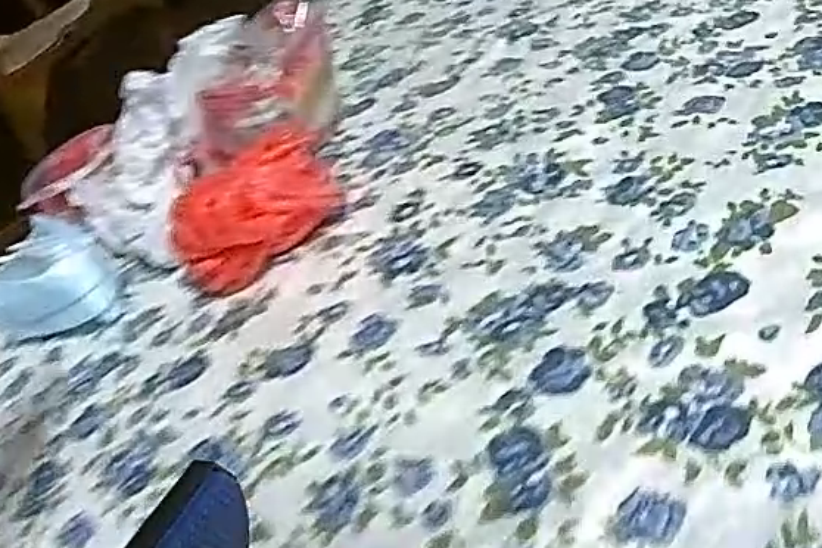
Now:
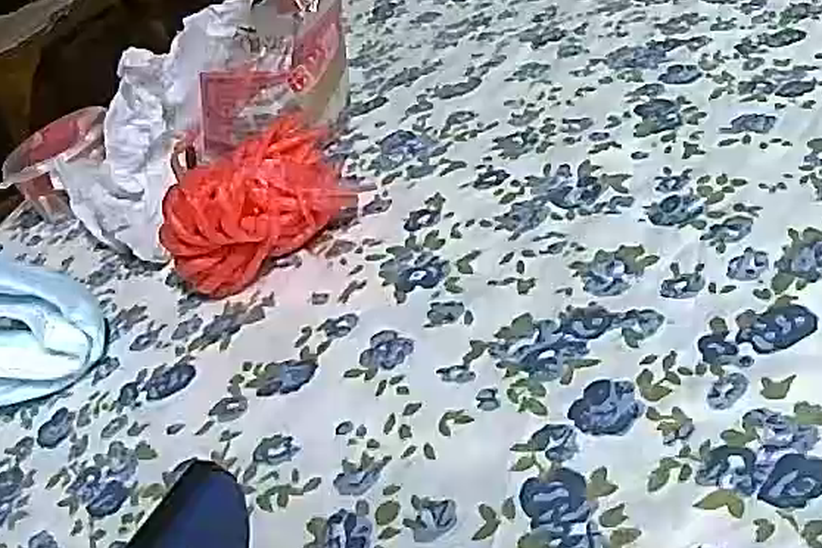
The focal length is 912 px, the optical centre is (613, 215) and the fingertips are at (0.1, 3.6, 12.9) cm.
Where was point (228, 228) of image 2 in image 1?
[230, 231]
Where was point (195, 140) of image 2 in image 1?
[197, 151]
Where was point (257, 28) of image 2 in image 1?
[247, 45]
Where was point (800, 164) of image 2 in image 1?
[743, 140]
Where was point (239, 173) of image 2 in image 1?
[237, 180]
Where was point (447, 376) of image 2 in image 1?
[425, 351]
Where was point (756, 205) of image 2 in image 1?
[701, 181]
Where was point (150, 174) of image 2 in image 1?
[158, 186]
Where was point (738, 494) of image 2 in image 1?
[671, 441]
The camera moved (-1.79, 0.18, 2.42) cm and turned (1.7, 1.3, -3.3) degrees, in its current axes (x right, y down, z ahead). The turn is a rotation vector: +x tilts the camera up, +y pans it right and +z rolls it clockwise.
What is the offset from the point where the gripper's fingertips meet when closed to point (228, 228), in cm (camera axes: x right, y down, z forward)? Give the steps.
In image 1: (230, 231)
Lens distortion: too large to triangulate
Depth by eye ~ 24.8 cm
Right of the camera ~ -11.2 cm
Down from the camera ~ 0.4 cm
Offset = (right, down, depth) - fingertips = (-11.2, 0.4, 24.8) - (0.1, 3.6, 12.9) = (-11.3, -3.2, 11.9) cm
Between the fingers? no
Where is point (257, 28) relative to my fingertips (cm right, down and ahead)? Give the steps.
In image 1: (247, 45)
Lens distortion: too large to triangulate
Depth by eye ~ 29.5 cm
Right of the camera ~ -12.4 cm
Down from the camera ~ -6.5 cm
Offset = (right, down, depth) - fingertips = (-12.4, -6.5, 29.5) - (0.1, 3.6, 12.9) = (-12.5, -10.1, 16.6) cm
Between the fingers? no
